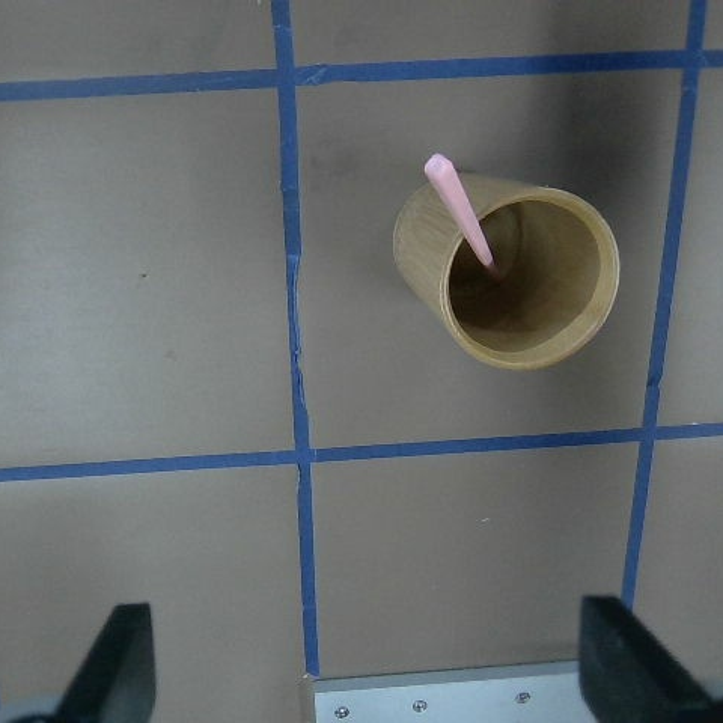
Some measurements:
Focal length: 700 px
> Please report the up or down distance, in the wrist camera image, between the gripper's pointing line and the cup. Reply in plain English.
2.2 inches up in the tool frame.
> From the jaws, how far left or right is the cup? Reply in plain English.
About 3.9 inches right, I think.
> How much approach distance remains between the fingertips and the cup? Reply in plain English.
Approx. 8.4 inches.
